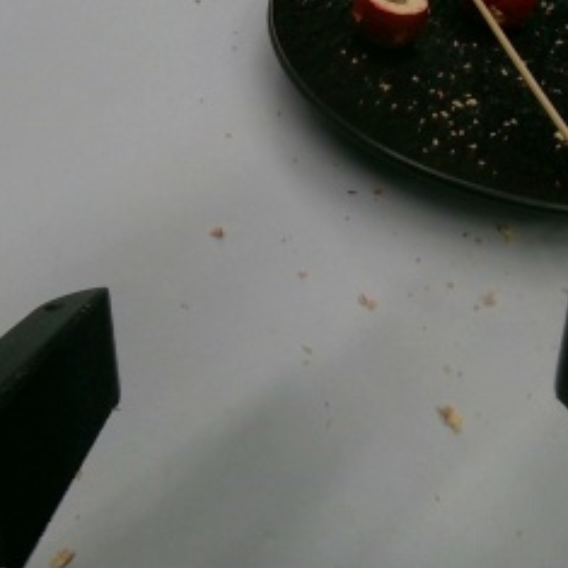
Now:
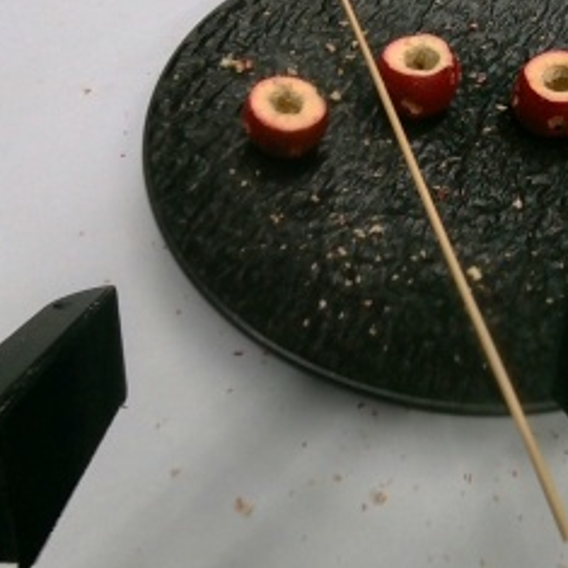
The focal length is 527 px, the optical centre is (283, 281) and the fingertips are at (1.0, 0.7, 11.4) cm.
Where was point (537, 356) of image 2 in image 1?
out of view
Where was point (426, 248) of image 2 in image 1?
[516, 117]
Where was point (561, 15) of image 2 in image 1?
out of view
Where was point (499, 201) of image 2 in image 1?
out of view
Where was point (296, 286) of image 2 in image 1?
[410, 130]
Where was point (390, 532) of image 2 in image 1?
[500, 328]
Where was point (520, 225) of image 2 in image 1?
out of view
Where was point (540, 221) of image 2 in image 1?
out of view
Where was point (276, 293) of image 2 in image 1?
[395, 132]
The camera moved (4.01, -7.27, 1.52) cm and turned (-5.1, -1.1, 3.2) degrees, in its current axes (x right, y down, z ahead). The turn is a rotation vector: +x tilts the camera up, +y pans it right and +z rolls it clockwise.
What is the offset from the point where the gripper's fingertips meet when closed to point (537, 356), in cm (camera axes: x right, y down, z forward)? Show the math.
Match in image 1: out of view, so can't triangulate
Depth ≈ 14.7 cm
Right of the camera = (x − centre x) × depth / focal length = (537 − 283) × 14.7 / 527 = 7.1 cm
Down from the camera = (y − centre y) × depth / focal length = (356 − 281) × 14.7 / 527 = 2.1 cm
From the fingertips = (right, down, depth) − fingertips = (7.1, 2.1, 14.7) − (1.0, 0.7, 11.4) = (6.1, 1.4, 3.3) cm
Between the fingers? no
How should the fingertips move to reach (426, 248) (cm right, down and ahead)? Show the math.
Match in image 1: (516, 117)
Lens distortion: small
Without the rotation = (516, 117) rotated by (5.1, 1.1, -3.2) degrees = (525, 48)
Shift in y = 48 − 248 = -200 px
Pixels from centre = 48 − 281 = -233 px
Depth = (focal length × move down − pixels from centre × move ahead) / shift = (527 × (-7.27) − (-233) × 1.52) / (-200) = (-3831.29 − (-354.16)) / (-200) = -3477.13 / (-200) = 17.4 cm
Right of the camera = (x − centre x) × depth / focal length = (426 − 283) × 17.4 / 527 = 4.7 cm
Down from the camera = (y − centre y) × depth / focal length = (248 − 281) × 17.4 / 527 = -1.1 cm
From the fingertips = (right, down, depth) − fingertips = (4.7, -1.1, 17.4) − (1.0, 0.7, 11.4) = (3.7, -1.8, 6.0) cm
Between the fingers? no
